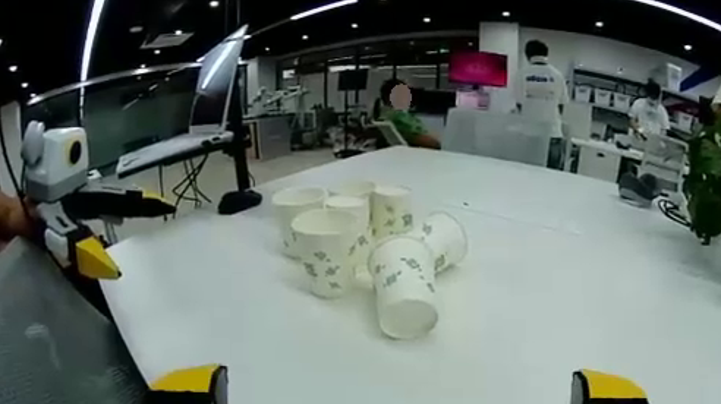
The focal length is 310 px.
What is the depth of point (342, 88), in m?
4.203
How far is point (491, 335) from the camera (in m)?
0.280
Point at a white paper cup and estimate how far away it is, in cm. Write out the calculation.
Location: (400, 261)
Edge pixels: (398, 236), (408, 338)
Span in pixels = √((408 - 398)² + (338 - 236)²) = 102 px
Physical span ≈ 10.2 cm
Distance from the camera = focal length · physical span / span in pixels = 310 · 10.2 / 102 = 31.0 cm
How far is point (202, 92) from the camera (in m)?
0.660
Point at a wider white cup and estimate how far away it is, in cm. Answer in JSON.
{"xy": [390, 205], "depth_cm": 41.1}
